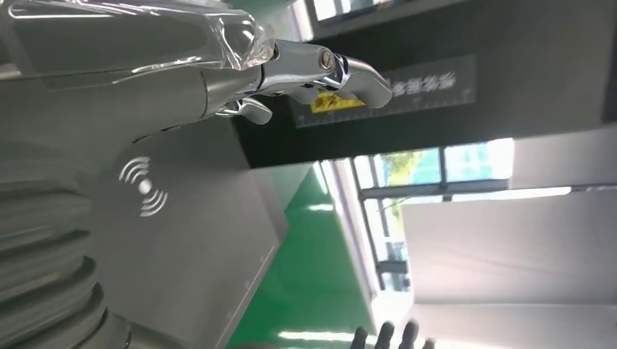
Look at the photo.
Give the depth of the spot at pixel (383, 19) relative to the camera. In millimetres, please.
281
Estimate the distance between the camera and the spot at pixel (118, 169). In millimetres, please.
245
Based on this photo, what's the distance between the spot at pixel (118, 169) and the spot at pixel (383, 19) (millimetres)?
258
